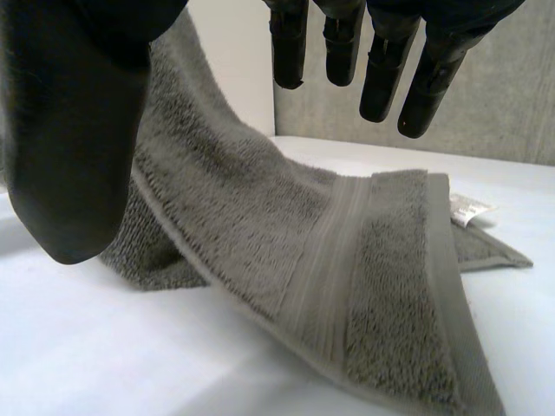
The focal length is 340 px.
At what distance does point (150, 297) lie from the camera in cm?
24.8

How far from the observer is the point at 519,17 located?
0.50 metres

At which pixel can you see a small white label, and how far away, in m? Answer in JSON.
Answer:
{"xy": [468, 209], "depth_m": 0.340}

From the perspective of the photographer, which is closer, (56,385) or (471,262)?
(56,385)

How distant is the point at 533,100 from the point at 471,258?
15.75 inches

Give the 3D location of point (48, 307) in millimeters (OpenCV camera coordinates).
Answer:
(-164, 74, 246)

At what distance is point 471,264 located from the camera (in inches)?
10.16

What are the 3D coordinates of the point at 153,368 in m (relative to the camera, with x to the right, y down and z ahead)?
(-0.066, 0.090, 0.187)

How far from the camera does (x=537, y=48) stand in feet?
1.63

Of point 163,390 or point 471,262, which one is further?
point 471,262

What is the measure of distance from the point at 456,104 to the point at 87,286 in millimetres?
617

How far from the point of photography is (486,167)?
20.79 inches

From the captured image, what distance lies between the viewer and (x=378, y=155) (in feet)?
2.10

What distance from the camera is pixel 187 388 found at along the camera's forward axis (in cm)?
17.3

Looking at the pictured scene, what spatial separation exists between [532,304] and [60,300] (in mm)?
325

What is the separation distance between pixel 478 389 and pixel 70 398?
0.20m

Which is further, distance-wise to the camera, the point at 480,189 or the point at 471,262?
the point at 480,189

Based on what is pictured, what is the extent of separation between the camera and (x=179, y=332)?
0.21 metres
